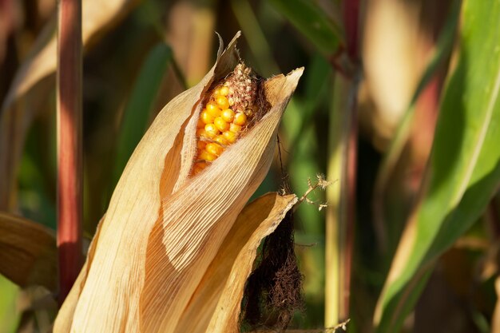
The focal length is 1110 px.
The distance between the lens and the green corn leaf at pixel (140, 105) is 810mm.
